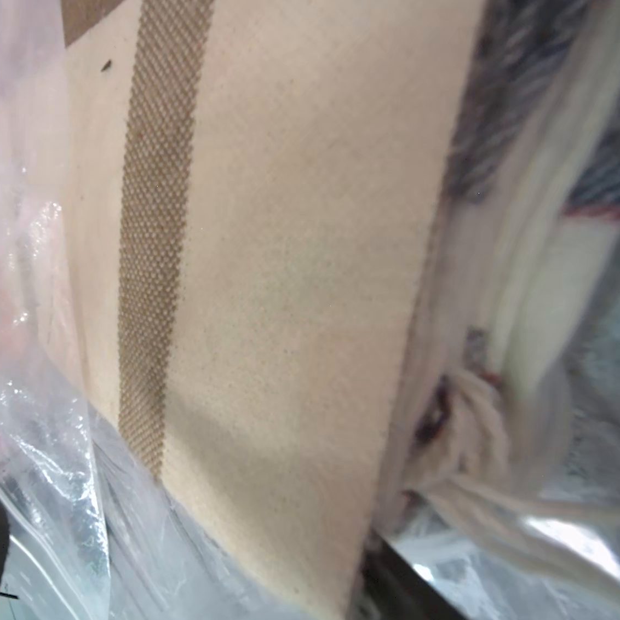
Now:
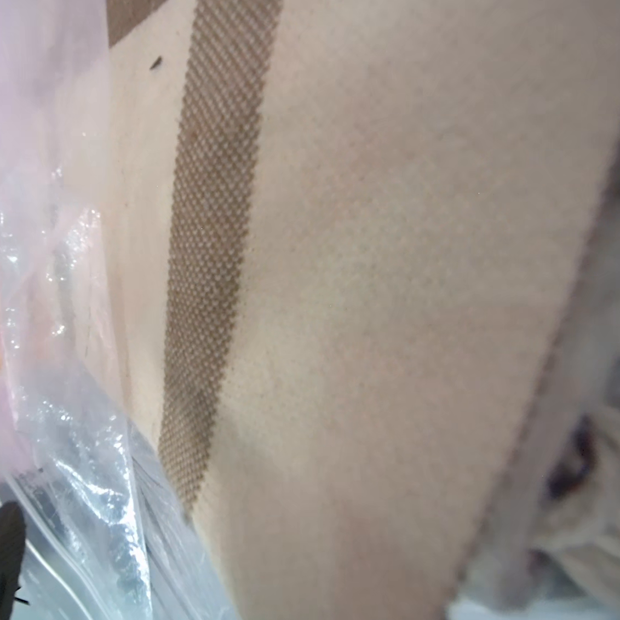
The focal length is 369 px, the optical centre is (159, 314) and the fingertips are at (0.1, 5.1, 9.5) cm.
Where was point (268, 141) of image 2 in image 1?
[200, 142]
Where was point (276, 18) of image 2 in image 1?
[206, 33]
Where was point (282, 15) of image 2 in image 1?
[211, 31]
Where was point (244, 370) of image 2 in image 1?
[186, 347]
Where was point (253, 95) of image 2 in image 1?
[188, 101]
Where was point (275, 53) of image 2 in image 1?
[205, 65]
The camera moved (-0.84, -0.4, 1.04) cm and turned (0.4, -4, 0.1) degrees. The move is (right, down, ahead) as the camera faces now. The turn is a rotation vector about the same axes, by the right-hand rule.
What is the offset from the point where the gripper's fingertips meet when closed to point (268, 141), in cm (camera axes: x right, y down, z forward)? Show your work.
Match in image 1: (200, 142)
Lens distortion: small
With the camera's turn undone = (200, 142) rotated by (-0.4, 4, -0.1) degrees = (226, 143)
Disparity in x = 226 - 268 = -42 px
Pixels from centre = 226 - 159 = 67 px
Depth = (focal length * move right - pixels from centre * move ahead) / disparity = (369 * (-0.84) - 67 * 1.04) / (-42) = (-309.96 - 69.68) / (-42) = -379.64 / (-42) = 9.0 cm
Right of the camera: about 2.7 cm
Down from the camera: about -4.0 cm
Offset = (right, down, depth) - fingertips = (2.7, -4.0, 9.0) - (0.1, 5.1, 9.5) = (2.6, -9.1, -0.5) cm
Between the fingers? no
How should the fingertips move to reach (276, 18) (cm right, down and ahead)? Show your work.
Match in image 1: (206, 33)
Lens distortion: small
With the camera's turn undone = (206, 33) rotated by (-0.4, 4, -0.1) degrees = (232, 34)
Disparity in x = 232 - 276 = -44 px
Pixels from centre = 232 - 159 = 73 px
Depth = (focal length * move right - pixels from centre * move ahead) / disparity = (369 * (-0.84) - 73 * 1.04) / (-44) = (-309.96 - 75.92) / (-44) = -385.88 / (-44) = 8.8 cm
Right of the camera: about 2.8 cm
Down from the camera: about -6.6 cm
Offset = (right, down, depth) - fingertips = (2.8, -6.6, 8.8) - (0.1, 5.1, 9.5) = (2.7, -11.7, -0.7) cm
Between the fingers? no
